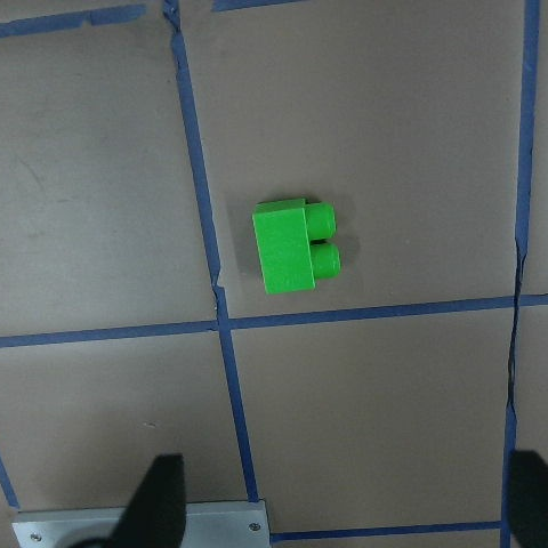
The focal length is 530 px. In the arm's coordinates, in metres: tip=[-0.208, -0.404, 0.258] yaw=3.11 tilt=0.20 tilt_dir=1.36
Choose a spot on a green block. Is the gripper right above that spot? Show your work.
Green block: pixel (292, 227)
Going straight down, the gripper lands at: (331, 251)
Offset right in the image ≈ -0.028 m
Offset up in the image ≈ 0.020 m
Image right, in the arm's axes = (cos(yaw), sin(yaw)) = (cos(3.11), sin(3.11)) = (-1.000, 0.032)
Image up, in the arm's axes = (-sin(yaw), cos(yaw)) = (-0.032, -1.000)
Move = offset right × image right + offset up × image up = -0.028 × (-1.000, 0.032) + 0.020 × (-0.032, -1.000) = (0.027, -0.021) m
Goal = tip + move = (-0.208, -0.404) + (0.027, -0.021) = (-0.181, -0.425) m
Length of the move = √(0.027² + (-0.021)²) = 0.034 m
Lined up (within 0.02 m)? 0.034 ≥ 0.02, so no
